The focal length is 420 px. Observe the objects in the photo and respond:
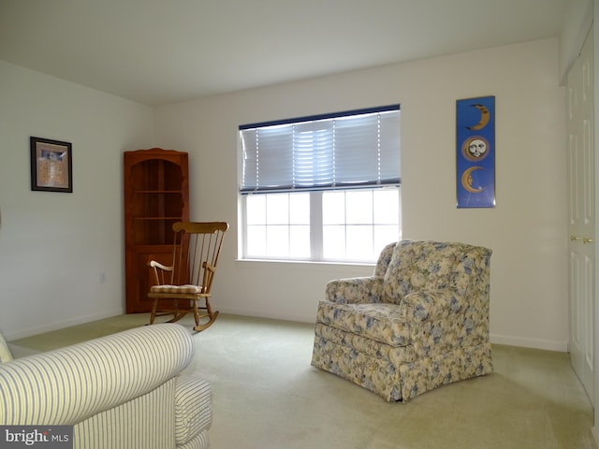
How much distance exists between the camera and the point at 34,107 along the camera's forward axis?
391cm

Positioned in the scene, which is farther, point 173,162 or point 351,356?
point 173,162

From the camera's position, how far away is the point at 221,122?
4.76 m

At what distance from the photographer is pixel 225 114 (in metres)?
4.74

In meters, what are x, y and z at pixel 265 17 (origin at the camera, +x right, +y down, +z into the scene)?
(-0.24, -1.46, 2.96)

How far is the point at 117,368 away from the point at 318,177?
3.48 meters

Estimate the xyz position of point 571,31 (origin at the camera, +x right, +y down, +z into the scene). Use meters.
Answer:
(1.74, -1.24, 2.68)

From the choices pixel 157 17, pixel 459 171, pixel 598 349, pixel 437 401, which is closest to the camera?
pixel 598 349

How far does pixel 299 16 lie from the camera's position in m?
2.94

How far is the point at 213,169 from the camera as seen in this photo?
4.81 m

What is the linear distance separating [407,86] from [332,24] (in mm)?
1072

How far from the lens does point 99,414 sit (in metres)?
1.01

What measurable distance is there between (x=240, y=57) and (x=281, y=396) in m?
2.79

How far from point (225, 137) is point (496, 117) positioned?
2.78 metres

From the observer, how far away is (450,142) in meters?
3.63

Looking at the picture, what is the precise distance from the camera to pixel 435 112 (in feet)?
12.1

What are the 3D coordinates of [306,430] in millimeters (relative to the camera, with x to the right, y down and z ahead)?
(34, 999, 2027)

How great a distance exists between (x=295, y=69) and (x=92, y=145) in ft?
7.54

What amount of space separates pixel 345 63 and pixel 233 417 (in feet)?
10.1

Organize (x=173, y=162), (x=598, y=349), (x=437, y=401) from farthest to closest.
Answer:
(x=173, y=162) → (x=437, y=401) → (x=598, y=349)

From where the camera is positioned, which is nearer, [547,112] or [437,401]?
[437,401]

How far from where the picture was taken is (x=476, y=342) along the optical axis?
2668 millimetres
